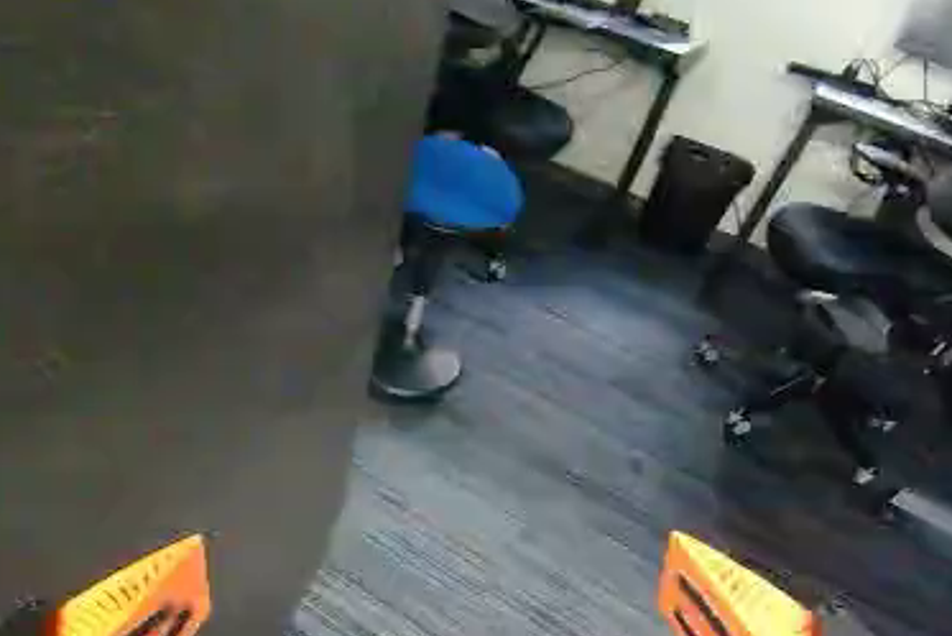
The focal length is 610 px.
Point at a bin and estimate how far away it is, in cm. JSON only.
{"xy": [698, 195], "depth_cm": 251.2}
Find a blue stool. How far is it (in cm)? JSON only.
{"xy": [460, 185], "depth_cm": 123.8}
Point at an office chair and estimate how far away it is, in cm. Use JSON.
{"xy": [876, 259], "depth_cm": 152.7}
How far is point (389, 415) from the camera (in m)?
1.507
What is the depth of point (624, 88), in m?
2.672
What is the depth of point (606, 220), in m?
2.763
